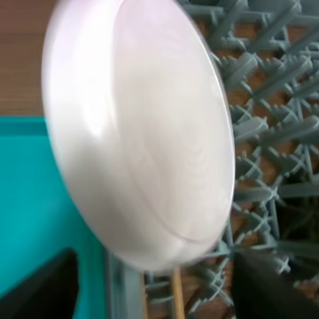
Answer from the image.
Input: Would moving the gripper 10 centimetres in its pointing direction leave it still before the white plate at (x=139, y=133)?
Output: No
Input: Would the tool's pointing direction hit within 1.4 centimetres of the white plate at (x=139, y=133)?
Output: No
